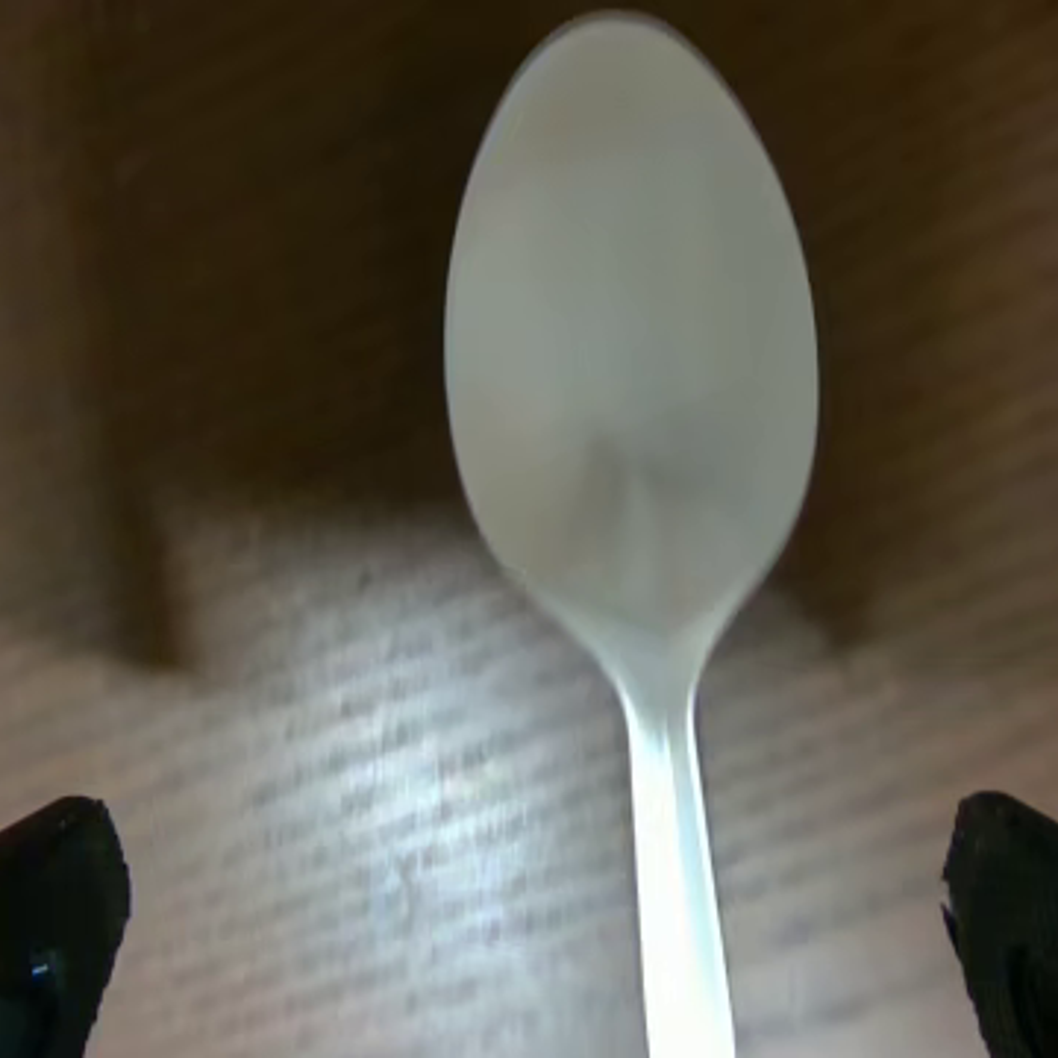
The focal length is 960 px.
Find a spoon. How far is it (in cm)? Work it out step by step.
Pixel: (633, 371)
Endpoints: (486, 536), (786, 536)
Size in the image = 786 - 486 = 300 px
True size ≈ 3.4 cm
Depth = focal length × true size / size in the image = 960 × 3.4 / 300 = 10.9 cm
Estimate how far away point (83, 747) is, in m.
0.117
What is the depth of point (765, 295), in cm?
10.3
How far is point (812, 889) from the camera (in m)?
0.122
